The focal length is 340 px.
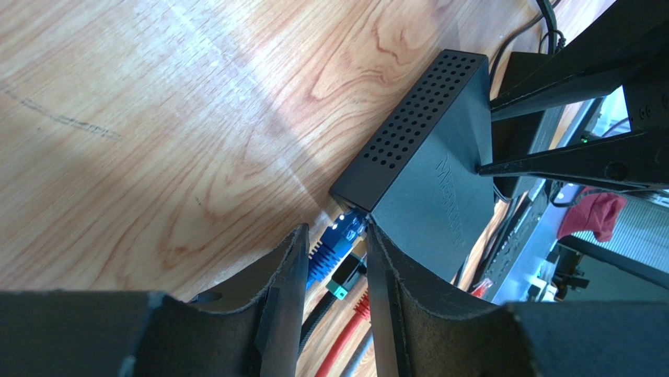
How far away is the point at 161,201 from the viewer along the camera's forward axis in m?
0.101

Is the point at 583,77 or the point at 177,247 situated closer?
the point at 177,247

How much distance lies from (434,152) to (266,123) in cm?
8.3

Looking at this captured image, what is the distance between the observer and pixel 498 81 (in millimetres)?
249

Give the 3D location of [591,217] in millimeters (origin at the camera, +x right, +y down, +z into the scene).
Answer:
(639, 64, 850)

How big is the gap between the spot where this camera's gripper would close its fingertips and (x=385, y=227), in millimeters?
23

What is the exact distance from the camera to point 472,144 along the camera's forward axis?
19.1 cm

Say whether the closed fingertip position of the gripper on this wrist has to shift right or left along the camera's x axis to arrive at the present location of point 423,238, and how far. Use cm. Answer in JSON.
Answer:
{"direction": "right", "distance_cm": 4.8}

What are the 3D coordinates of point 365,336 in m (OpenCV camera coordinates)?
(0.017, 0.095, 0.222)

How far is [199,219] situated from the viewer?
113mm

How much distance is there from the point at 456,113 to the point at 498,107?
44 millimetres

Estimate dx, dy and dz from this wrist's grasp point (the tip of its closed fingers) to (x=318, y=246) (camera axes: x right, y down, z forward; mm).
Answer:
(-9, 5, 2)

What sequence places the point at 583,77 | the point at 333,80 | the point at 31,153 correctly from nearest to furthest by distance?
the point at 31,153 → the point at 333,80 → the point at 583,77

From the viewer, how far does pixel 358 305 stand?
0.661ft

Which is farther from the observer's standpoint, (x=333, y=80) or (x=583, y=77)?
(x=583, y=77)

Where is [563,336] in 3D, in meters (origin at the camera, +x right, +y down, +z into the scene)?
(0.021, 0.013, 0.031)

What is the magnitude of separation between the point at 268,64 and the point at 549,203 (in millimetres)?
607

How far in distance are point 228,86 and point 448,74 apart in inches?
4.38

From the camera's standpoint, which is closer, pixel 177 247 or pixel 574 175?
pixel 177 247

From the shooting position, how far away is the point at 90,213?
0.290 feet

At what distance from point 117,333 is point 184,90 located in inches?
3.09

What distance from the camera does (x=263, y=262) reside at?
9.9 cm

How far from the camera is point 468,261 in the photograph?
1.249 feet

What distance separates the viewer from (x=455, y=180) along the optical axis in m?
0.194

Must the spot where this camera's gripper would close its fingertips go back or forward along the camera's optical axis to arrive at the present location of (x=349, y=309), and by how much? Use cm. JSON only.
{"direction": "forward", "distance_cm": 6.6}

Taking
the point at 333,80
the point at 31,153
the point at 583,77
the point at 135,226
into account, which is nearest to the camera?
the point at 31,153

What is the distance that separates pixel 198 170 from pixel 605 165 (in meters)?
0.163
